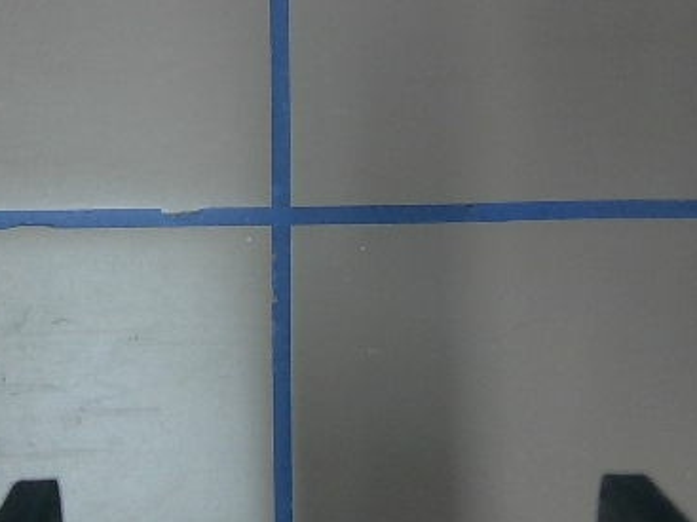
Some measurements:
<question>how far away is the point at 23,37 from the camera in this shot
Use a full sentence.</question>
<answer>As far as I can tell, the point at 23,37 is 45.2 cm from the camera.</answer>
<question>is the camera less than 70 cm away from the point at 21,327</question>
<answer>yes</answer>
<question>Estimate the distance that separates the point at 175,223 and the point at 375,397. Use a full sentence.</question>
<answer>The straight-line distance between the point at 175,223 and the point at 375,397 is 14.4 cm.</answer>
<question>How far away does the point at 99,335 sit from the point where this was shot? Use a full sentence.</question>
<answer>As far as I can tell, the point at 99,335 is 47.0 cm from the camera.</answer>
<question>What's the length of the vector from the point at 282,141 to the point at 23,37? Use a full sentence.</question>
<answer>The estimated distance from the point at 23,37 to the point at 282,141 is 14.5 cm.</answer>
